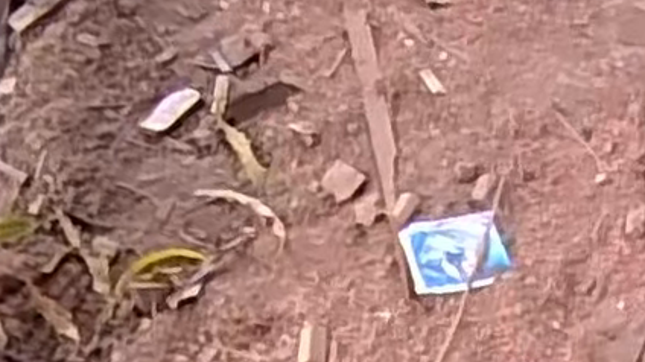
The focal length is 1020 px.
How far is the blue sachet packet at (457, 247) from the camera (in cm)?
69.5
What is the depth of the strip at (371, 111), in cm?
77.1
